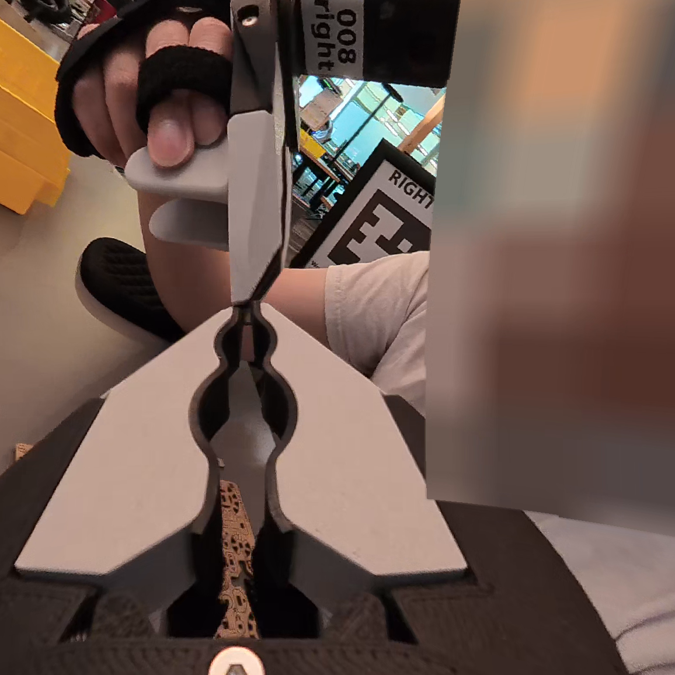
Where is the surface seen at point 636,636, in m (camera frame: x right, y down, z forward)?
(0.160, 0.167, 0.294)

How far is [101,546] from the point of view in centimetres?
6.1

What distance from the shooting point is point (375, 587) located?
0.210 feet

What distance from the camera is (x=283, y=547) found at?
0.070 m

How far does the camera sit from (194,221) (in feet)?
0.620

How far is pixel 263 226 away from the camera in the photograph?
152mm

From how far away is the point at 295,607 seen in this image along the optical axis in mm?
313

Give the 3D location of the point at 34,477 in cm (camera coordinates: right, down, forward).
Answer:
(-5.1, 2.3, 6.9)

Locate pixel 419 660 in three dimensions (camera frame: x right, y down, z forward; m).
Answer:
(0.008, 0.035, 0.053)

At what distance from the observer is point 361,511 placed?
0.241 ft

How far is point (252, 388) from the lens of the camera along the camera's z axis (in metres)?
0.522

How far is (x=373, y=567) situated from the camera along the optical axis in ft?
0.215
